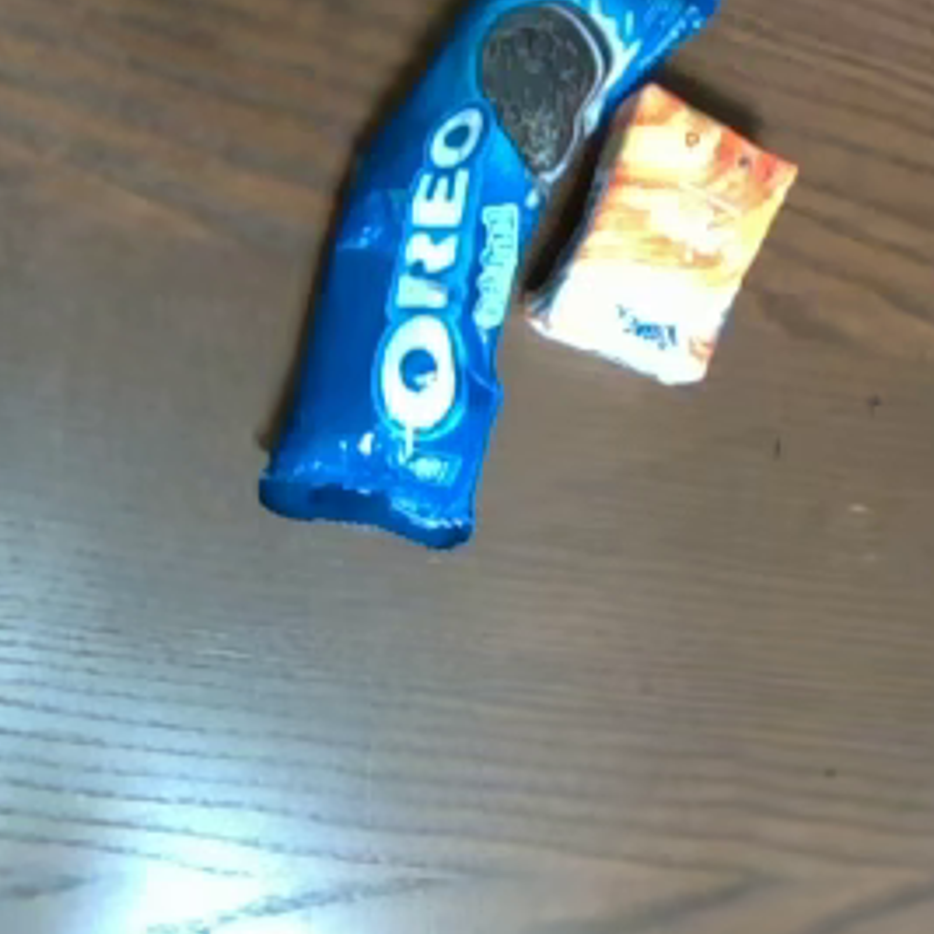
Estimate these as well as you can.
(1) If you index the photo as a matrix with rows counted from the top, does the blue Oreo pack sit in a later row than the orange packet seen at (687, 194)?
Solution: No
(2) If a hook dragged the orange packet seen at (687, 194) horizontally until it reached the nearer side edge of the picture, would it move right or left?
Solution: Right
